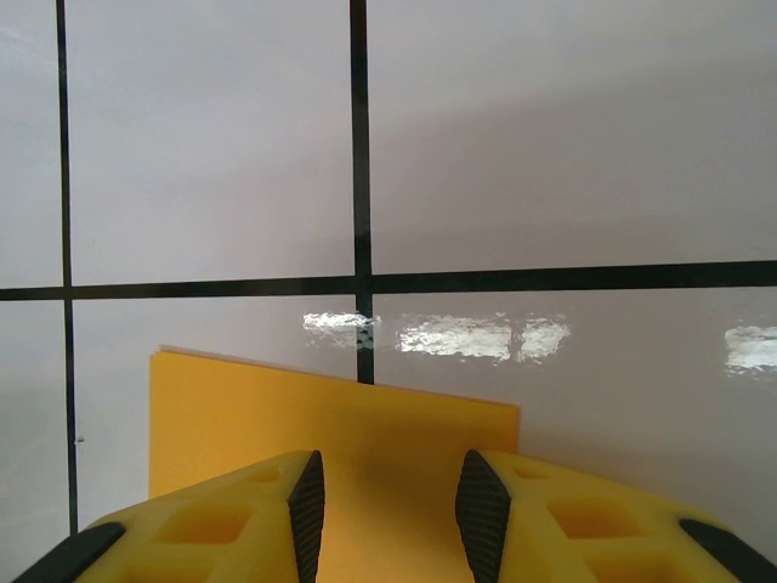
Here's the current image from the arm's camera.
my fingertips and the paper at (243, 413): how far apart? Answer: It's 4.3 cm.
